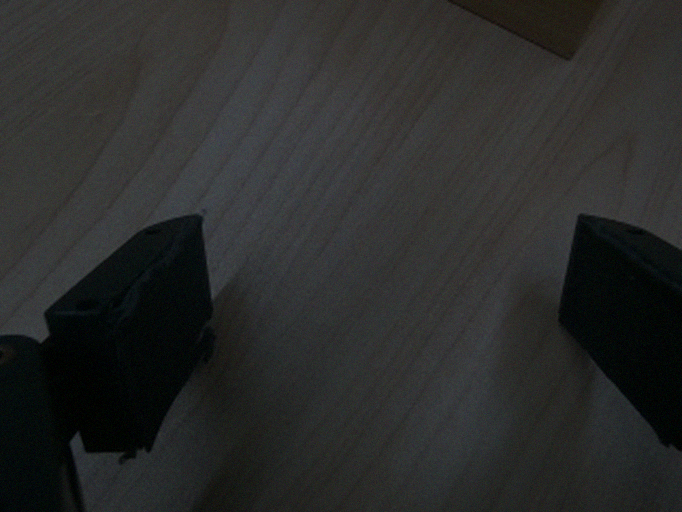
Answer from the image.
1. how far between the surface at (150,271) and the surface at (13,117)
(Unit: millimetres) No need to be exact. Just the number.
90
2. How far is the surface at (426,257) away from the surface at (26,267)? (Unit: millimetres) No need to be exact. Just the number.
92
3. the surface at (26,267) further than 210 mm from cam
No
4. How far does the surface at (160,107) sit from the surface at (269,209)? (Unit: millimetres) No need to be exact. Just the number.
45
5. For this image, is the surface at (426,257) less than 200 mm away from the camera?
Yes
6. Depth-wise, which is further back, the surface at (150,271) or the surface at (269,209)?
surface at (269,209)
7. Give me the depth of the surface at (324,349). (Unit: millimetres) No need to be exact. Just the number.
98
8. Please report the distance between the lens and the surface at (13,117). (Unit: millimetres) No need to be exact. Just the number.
126
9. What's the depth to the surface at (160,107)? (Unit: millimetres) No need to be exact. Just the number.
126
